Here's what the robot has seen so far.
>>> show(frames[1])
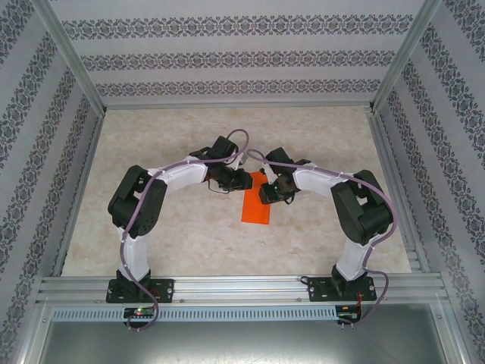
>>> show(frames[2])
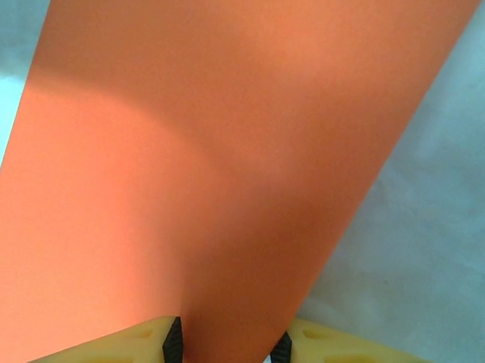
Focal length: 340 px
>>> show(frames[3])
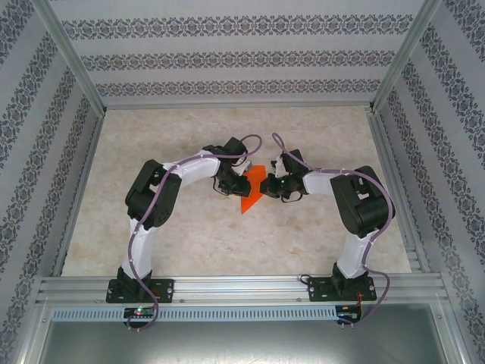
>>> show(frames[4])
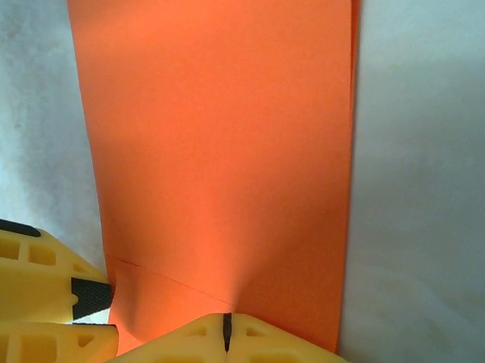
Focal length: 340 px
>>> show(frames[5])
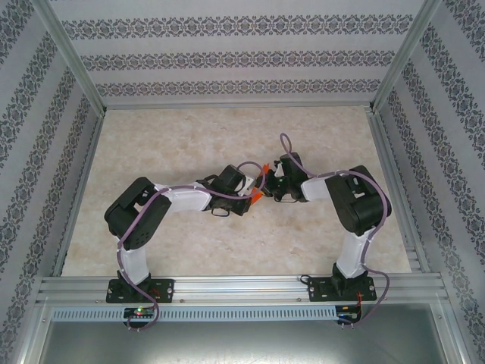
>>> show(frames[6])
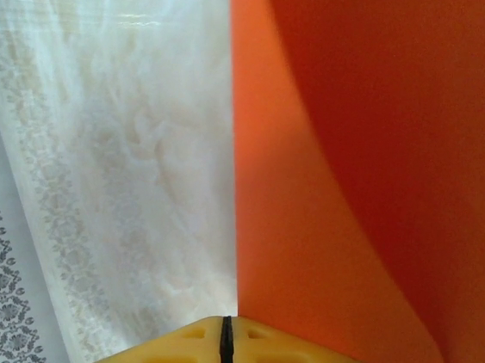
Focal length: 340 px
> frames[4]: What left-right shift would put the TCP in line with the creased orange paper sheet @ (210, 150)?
0.5 centimeters left
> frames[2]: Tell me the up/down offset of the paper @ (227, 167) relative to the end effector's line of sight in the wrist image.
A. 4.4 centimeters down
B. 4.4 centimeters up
B
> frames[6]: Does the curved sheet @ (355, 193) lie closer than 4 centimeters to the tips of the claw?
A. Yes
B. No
B
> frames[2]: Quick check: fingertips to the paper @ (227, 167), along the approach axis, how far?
1.1 centimeters
